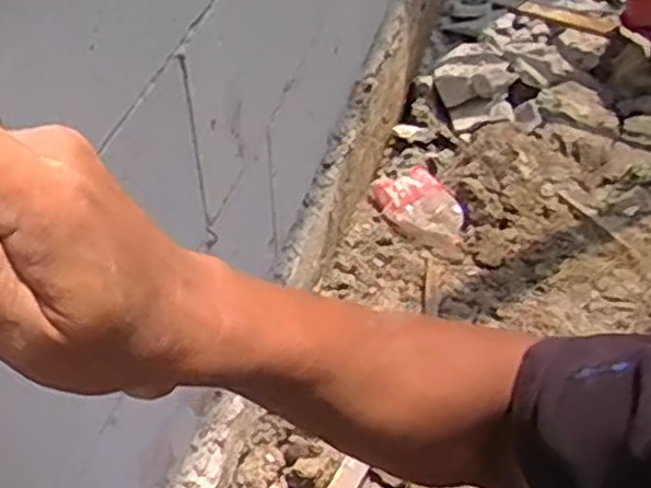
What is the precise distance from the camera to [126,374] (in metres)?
0.295

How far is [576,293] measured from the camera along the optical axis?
1.205 m

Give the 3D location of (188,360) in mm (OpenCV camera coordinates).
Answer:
(-51, 43, 310)

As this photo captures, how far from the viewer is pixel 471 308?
1207 mm

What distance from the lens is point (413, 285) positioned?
123.1 cm

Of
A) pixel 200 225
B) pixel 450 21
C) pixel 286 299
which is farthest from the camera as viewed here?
pixel 450 21

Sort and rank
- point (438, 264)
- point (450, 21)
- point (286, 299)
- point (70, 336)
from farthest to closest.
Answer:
point (450, 21), point (438, 264), point (286, 299), point (70, 336)

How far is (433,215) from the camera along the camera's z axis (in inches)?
52.05

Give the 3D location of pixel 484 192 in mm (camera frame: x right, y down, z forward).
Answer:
(250, -82, 1316)

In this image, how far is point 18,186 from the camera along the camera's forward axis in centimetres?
24.5

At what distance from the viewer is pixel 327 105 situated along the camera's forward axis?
1.175 metres

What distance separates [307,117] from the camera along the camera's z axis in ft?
3.605

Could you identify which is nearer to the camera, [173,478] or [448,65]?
[173,478]

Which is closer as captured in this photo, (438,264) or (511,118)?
(438,264)

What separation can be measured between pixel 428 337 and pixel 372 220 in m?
0.934

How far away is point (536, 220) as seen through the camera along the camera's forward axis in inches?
51.01

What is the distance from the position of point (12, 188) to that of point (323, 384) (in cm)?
16.6

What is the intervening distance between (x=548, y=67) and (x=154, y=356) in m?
1.342

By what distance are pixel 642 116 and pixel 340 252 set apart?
59.2cm

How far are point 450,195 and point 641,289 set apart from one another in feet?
1.055

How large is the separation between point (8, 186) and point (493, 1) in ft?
5.184

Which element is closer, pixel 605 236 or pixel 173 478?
pixel 173 478

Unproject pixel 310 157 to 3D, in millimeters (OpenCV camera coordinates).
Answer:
(-20, -114, 1096)
